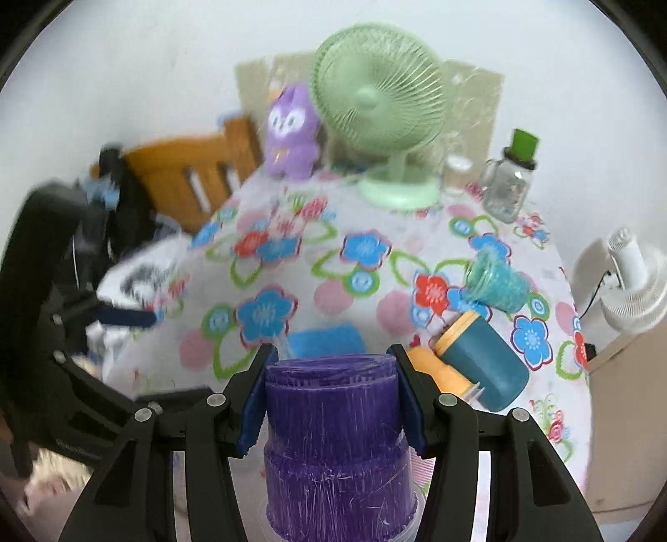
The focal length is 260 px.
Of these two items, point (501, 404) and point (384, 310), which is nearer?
point (501, 404)

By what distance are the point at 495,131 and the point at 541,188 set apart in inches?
7.78

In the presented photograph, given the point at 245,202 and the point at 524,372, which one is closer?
the point at 524,372

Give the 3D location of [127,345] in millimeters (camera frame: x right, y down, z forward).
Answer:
(-326, 97, 306)

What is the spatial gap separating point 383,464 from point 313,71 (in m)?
0.44

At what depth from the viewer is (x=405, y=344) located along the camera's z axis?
293 mm

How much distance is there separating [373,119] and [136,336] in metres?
0.48

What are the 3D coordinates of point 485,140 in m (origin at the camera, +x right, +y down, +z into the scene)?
(0.341, -0.321, 0.428)

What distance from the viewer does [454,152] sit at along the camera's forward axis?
479 millimetres

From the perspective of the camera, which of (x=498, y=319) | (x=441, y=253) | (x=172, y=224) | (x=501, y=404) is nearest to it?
(x=501, y=404)

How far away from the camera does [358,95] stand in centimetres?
27.7

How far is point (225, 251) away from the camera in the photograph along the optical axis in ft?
1.36

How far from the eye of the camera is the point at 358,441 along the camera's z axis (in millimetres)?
69

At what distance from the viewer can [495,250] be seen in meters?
0.38

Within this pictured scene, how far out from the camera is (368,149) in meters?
0.37

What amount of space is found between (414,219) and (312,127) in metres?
0.29

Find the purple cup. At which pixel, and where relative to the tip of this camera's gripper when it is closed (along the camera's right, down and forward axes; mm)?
(333, 442), offset (-1, 12, -60)

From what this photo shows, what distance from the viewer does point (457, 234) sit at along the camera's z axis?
40.5cm
